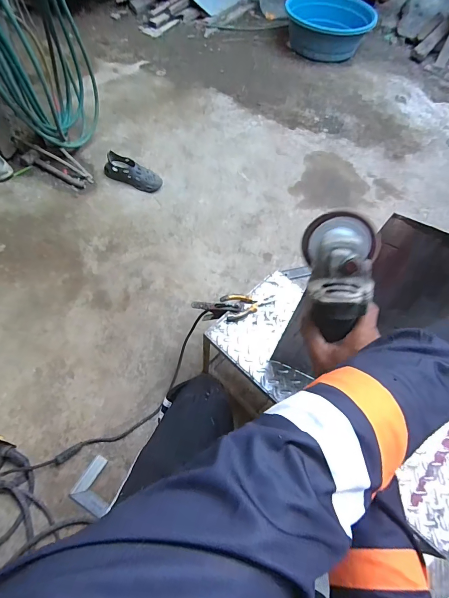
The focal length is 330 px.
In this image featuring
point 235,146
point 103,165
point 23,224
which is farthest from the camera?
point 235,146

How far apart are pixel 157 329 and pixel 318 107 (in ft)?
5.689

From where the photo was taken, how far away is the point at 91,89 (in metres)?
1.622

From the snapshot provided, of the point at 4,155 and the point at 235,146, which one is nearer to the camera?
the point at 4,155

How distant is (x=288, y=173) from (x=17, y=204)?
1269mm

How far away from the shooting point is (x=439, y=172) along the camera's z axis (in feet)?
5.780

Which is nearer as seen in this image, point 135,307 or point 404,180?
point 135,307

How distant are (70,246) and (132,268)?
0.890 feet

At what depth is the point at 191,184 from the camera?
63.03 inches

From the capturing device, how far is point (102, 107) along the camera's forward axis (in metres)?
1.856

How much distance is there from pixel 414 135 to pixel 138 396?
2.101m

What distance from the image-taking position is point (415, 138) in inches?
75.23

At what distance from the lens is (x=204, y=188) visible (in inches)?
62.12

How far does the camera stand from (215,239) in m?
1.416

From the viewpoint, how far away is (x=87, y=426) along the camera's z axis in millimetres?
987

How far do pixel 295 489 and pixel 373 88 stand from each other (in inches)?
106.50

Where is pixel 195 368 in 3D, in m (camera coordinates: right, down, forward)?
(-0.101, 0.244, 1.135)

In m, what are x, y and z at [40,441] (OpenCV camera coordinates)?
(-0.538, 0.418, 0.950)

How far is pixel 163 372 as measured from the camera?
1096mm

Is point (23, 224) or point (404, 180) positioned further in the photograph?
point (404, 180)

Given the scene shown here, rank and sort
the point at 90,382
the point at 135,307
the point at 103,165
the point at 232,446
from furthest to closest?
the point at 103,165
the point at 135,307
the point at 90,382
the point at 232,446

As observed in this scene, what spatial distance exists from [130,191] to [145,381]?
2.964 ft

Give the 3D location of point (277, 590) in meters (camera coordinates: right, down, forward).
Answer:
(0.025, 0.140, 0.157)
